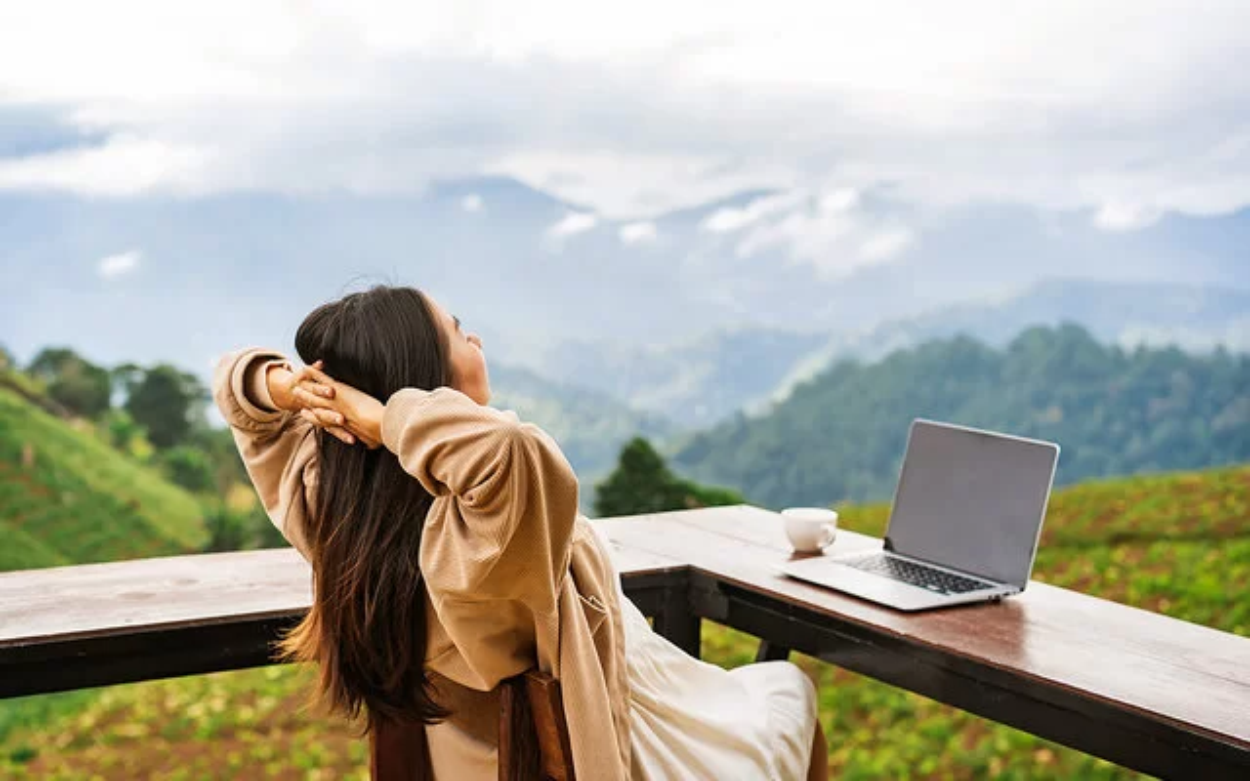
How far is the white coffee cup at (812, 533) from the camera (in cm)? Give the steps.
Edges: (783, 528), (837, 528)
True span: about 9.9 cm
Apparent span = 837 - 783 = 54 px
Focal length: about 1290 px
Distance from the camera = focal length * true span / apparent span = 1290 * 9.9 / 54 = 236.5 cm
